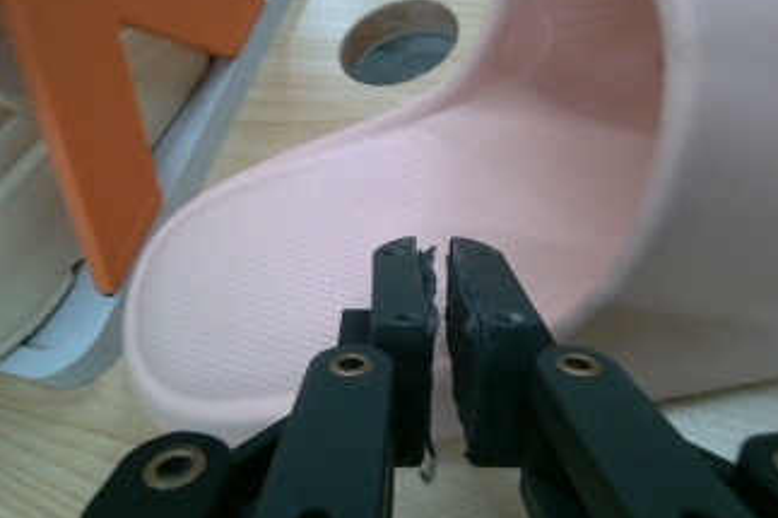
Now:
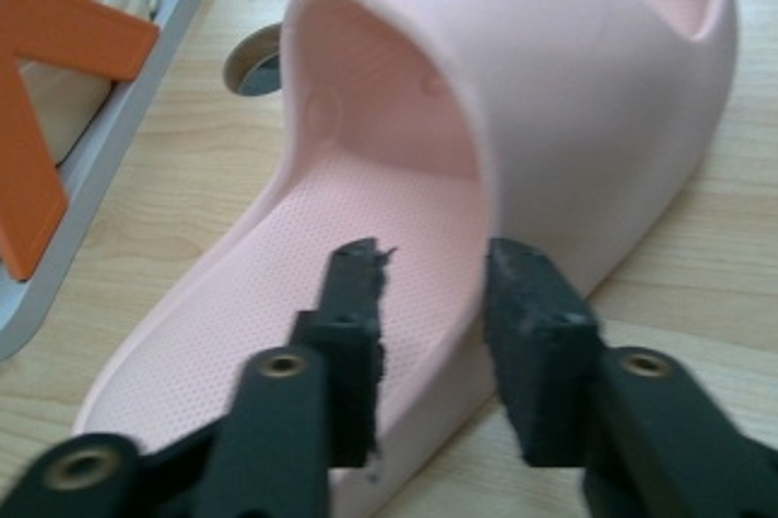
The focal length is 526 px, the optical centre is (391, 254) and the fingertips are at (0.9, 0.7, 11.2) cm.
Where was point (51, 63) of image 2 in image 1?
[152, 33]
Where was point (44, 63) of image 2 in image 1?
[143, 33]
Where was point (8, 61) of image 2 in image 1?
[110, 28]
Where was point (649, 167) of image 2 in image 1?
out of view
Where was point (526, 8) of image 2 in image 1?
out of view
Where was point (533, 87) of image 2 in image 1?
out of view
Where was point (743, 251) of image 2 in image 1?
out of view
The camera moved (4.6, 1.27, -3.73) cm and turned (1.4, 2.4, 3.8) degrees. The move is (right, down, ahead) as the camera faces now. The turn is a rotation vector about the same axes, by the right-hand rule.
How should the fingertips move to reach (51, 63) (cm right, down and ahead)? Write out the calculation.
Same point in image 1: (152, 33)
Lens distortion: small
Corrected for the turn = (152, 33) rotated by (-1.4, -2.4, -3.8) degrees = (113, 61)
Disparity in x = 113 - 51 = 62 px
Pixels from centre = 113 - 391 = -278 px
Depth = (focal length * move right - pixels from centre * move ahead) / disparity = (526 * 4.6 - (-278) * (-3.73)) / 62 = (2419.6 - 1036.94) / 62 = 1382.66 / 62 = 22.3 cm
Right of the camera ≈ -14.6 cm
Down from the camera ≈ -8.2 cm
From the fingertips = (right, down, depth) - fingertips = (-14.6, -8.2, 22.3) - (0.9, 0.7, 11.2) = (-15.5, -8.9, 11.1) cm
Between the fingers? no
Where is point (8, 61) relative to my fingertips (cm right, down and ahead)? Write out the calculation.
Same point in image 1: (110, 28)
Lens distortion: small
Corrected for the turn = (110, 28) rotated by (-1.4, -2.4, -3.8) degrees = (70, 58)
Disparity in x = 70 - 8 = 62 px
Pixels from centre = 70 - 391 = -321 px
Depth = (focal length * move right - pixels from centre * move ahead) / disparity = (526 * 4.6 - (-321) * (-3.73)) / 62 = (2419.6 - 1197.33) / 62 = 1222.27 / 62 = 19.7 cm
Right of the camera ≈ -14.5 cm
Down from the camera ≈ -7.3 cm
From the fingertips = (right, down, depth) - fingertips = (-14.5, -7.3, 19.7) - (0.9, 0.7, 11.2) = (-15.4, -8.0, 8.5) cm
Between the fingers? no
